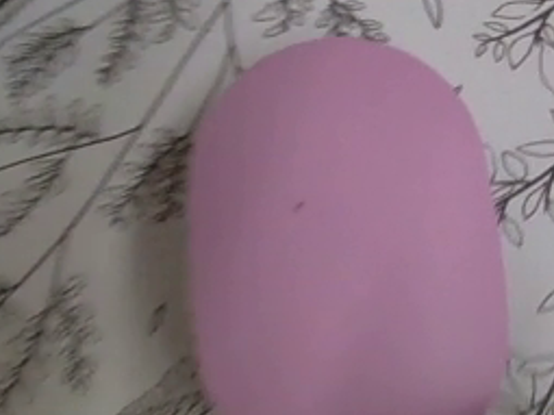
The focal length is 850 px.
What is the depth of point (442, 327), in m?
0.102
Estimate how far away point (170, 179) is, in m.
0.140
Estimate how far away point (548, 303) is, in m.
0.127
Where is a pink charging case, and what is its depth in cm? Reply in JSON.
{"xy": [346, 263], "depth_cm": 10.2}
